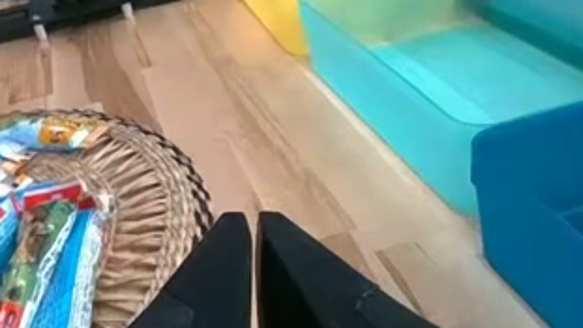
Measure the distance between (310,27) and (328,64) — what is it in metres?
0.036

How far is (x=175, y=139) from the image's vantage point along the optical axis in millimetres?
479

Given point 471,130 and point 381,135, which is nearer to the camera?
point 471,130

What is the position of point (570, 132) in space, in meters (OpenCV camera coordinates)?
(0.142, -0.017, 0.350)

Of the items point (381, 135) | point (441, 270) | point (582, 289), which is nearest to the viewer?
point (582, 289)

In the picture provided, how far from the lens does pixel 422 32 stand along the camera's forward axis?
585mm

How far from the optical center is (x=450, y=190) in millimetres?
387

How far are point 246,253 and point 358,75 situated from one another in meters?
0.376

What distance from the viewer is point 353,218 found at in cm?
39.5

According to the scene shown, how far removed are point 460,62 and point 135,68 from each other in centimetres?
29.3

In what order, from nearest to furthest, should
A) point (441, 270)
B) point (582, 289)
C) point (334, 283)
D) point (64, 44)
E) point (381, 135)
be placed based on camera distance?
point (334, 283) → point (582, 289) → point (441, 270) → point (381, 135) → point (64, 44)

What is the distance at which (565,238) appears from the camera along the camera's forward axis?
273 mm

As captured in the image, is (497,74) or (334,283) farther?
(497,74)

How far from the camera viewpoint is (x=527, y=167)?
0.351m

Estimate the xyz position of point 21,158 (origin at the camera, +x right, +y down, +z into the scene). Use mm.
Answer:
(-185, -3, 398)

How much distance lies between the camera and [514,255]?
1.065 feet

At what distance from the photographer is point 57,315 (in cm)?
29.5

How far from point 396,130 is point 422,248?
90 millimetres

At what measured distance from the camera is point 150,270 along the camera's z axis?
34.4 cm

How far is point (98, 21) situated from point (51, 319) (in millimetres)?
472

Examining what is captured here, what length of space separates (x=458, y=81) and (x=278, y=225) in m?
0.449

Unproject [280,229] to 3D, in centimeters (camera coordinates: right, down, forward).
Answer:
(-0.2, 1.0, 9.7)
